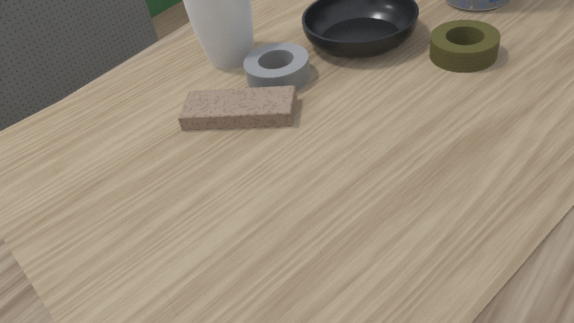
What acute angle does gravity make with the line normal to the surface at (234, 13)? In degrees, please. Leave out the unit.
87

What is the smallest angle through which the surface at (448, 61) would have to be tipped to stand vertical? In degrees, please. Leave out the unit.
0

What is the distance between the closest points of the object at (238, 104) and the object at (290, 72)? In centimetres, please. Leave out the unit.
0.5

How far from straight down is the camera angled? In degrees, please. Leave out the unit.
48

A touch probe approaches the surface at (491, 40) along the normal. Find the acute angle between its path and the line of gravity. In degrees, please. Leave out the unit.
1

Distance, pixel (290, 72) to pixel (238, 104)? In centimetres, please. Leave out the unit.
5.4

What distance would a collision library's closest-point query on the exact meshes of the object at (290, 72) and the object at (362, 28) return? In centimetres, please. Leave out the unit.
1.2

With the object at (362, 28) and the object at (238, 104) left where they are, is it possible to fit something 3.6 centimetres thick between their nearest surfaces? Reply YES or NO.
YES.

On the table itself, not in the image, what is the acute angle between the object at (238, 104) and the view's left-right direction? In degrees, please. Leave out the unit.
6

